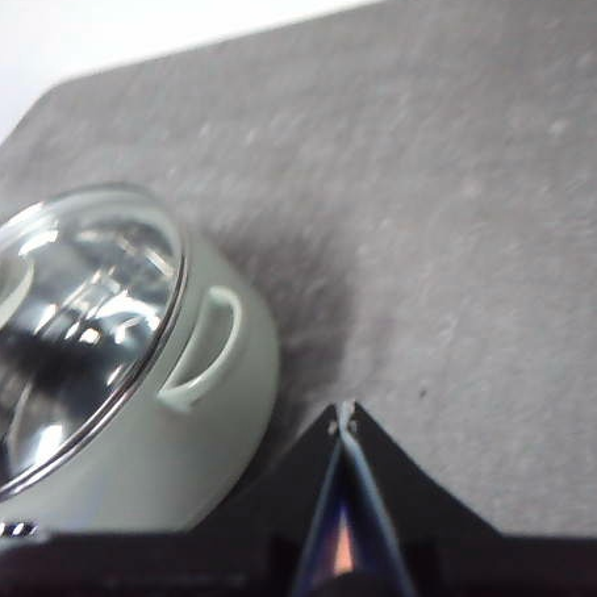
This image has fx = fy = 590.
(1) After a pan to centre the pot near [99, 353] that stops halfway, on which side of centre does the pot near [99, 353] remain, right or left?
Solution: left
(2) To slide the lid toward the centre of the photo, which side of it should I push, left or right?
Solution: left
